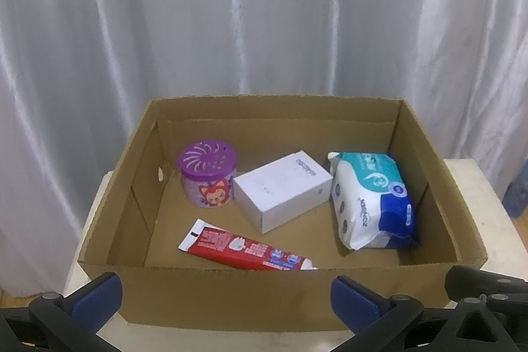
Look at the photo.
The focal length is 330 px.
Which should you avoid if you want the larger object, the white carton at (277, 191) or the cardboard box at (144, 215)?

The white carton

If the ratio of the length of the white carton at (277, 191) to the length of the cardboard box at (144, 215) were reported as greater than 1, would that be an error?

Yes

